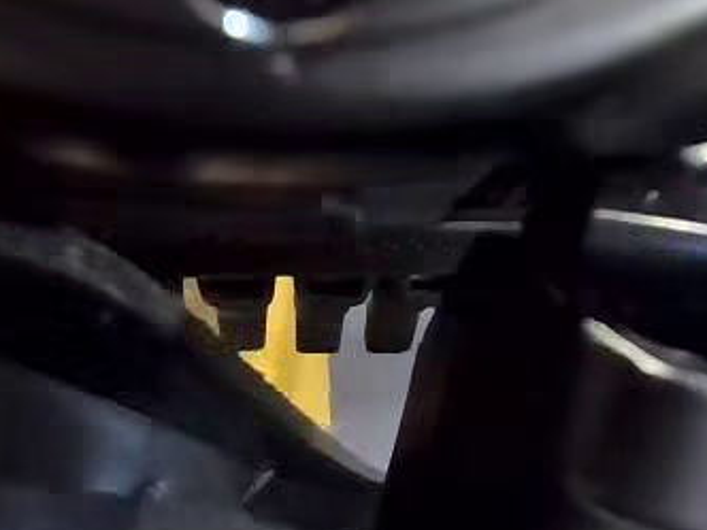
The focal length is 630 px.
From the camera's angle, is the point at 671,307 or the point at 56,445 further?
the point at 56,445

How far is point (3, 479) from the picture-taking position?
0.059 metres

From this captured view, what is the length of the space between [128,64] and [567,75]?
0.093ft

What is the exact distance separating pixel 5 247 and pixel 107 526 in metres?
0.037

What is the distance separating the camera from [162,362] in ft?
0.231

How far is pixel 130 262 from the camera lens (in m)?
0.068

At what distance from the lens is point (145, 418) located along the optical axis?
75 mm

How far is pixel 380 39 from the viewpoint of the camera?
45mm

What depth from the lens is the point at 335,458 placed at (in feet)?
0.272

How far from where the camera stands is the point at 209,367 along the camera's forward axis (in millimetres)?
74

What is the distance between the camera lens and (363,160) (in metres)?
0.052

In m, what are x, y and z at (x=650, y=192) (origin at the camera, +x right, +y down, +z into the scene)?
(0.020, -0.004, 0.047)

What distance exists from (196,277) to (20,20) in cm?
4.1

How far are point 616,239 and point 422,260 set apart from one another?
2.6 centimetres

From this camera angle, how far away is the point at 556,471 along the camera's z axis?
1.68 inches

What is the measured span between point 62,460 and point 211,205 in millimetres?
34

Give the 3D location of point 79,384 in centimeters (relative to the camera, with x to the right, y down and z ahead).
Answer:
(-3.1, 1.3, 6.8)

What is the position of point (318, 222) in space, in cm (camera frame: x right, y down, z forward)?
(-0.3, -0.4, 6.1)

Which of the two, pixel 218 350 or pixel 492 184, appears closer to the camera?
pixel 492 184

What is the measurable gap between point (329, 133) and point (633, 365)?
0.026 metres
